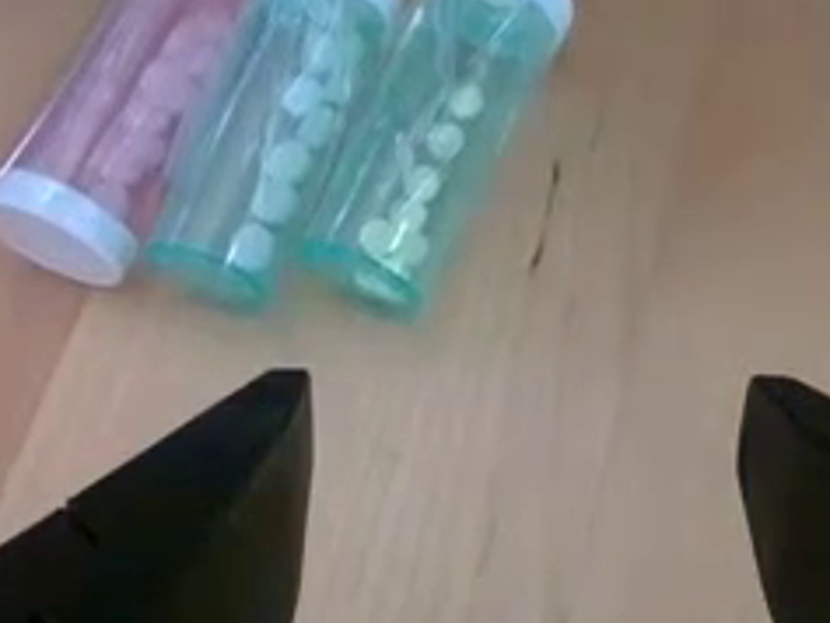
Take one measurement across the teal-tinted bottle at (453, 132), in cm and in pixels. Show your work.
Actual span ≈ 2.4 cm
Opposite edges: (373, 91), (498, 155)
Apparent span = sqrt((498 - 373)^2 + (155 - 91)^2) = 140 px
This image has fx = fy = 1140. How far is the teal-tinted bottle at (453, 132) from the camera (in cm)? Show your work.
Distance = focal length * actual span / apparent span = 1140 * 2.4 / 140 = 19.5 cm
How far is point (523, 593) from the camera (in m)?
0.17
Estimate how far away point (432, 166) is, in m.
0.19
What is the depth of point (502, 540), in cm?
17.9
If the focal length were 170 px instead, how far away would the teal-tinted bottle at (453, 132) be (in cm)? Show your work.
Distance = focal length * actual span / apparent span = 170 * 2.4 / 140 = 2.9 cm
